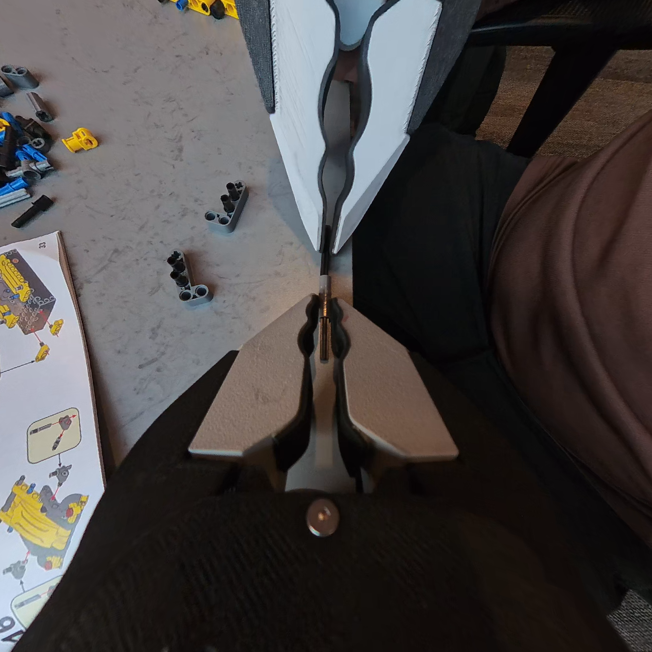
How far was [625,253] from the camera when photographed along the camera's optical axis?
0.171 m

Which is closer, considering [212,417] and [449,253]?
[212,417]

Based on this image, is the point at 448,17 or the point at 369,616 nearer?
the point at 369,616

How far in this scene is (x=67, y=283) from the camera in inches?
5.69

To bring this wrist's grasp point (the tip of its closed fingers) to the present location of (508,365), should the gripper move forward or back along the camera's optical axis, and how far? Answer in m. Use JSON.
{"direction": "forward", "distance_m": 0.092}

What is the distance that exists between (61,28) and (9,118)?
8.6 centimetres

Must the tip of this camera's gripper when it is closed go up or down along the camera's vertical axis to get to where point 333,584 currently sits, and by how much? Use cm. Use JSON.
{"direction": "down", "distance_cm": 5.5}

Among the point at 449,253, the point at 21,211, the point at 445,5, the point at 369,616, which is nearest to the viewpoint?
the point at 369,616

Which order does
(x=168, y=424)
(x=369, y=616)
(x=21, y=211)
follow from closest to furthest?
(x=369, y=616)
(x=168, y=424)
(x=21, y=211)

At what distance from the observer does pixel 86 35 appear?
0.619ft

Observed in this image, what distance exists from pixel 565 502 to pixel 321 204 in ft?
1.002

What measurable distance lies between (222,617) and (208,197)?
18.3cm

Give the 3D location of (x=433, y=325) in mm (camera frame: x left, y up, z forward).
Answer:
(-111, 0, 281)

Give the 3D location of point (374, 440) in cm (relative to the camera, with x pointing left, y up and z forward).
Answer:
(-1.2, -2.8, 6.7)

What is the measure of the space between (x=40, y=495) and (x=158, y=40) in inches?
11.11

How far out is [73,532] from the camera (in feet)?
0.367

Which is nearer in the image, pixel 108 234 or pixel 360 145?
pixel 360 145

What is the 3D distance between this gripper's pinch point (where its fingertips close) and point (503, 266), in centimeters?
19.8

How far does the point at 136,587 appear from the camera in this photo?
42mm

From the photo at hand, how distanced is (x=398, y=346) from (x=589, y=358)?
0.576 feet

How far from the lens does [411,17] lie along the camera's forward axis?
10.2 centimetres

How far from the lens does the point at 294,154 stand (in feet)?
0.408

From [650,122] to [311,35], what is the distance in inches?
10.27

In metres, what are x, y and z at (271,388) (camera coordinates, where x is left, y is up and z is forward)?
(0.016, -0.019, 0.080)

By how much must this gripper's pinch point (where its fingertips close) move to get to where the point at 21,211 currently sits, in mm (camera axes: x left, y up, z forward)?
(172, 50, 3)

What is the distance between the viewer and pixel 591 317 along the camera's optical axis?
184 millimetres

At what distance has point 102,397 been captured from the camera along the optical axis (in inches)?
5.32
